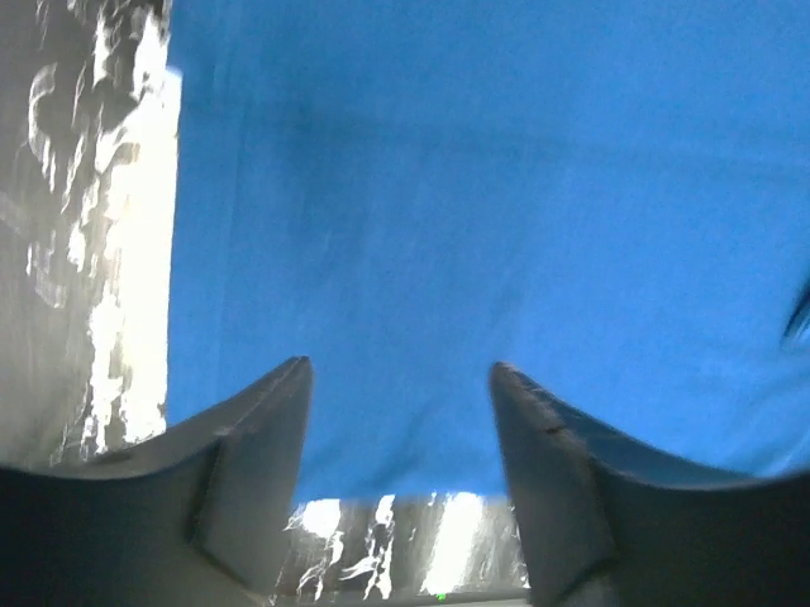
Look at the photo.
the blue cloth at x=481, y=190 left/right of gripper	right
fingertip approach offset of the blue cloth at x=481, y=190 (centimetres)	12
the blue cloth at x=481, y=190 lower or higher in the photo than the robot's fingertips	higher
